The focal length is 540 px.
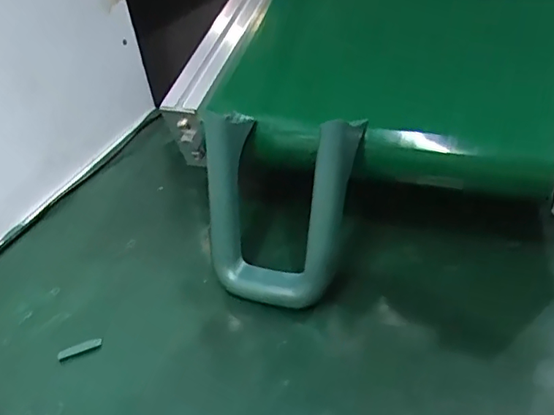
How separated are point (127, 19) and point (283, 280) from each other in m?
0.435

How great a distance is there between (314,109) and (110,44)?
36.30 inches

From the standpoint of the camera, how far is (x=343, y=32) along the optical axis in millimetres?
1114

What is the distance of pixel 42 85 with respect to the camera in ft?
2.277

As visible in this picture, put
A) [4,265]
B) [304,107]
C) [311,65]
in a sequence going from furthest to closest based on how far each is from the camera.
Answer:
[304,107] → [311,65] → [4,265]

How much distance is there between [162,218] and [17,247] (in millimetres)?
151

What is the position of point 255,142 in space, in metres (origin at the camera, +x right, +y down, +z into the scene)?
(-0.019, -0.058, 0.488)

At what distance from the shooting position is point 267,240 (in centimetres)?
49.8

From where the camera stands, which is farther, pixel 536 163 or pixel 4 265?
pixel 4 265

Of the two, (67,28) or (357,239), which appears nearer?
(357,239)

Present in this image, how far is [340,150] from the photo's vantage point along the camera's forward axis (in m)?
0.400

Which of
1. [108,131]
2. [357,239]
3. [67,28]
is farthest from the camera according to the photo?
[108,131]

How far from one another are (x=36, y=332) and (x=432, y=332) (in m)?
0.331

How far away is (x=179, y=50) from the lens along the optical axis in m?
1.053

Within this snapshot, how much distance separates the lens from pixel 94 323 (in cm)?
47.1

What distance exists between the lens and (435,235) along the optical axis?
1.601 ft

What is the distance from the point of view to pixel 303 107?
150.7 centimetres

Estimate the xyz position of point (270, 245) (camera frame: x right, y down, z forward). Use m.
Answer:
(-0.006, 0.034, 0.497)

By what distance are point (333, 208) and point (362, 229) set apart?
0.078m

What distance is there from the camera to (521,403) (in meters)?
0.388

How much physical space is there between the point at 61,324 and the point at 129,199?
0.601 feet

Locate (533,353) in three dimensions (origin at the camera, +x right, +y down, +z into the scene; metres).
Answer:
(0.194, 0.111, 0.409)

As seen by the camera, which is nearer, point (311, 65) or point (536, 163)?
point (536, 163)
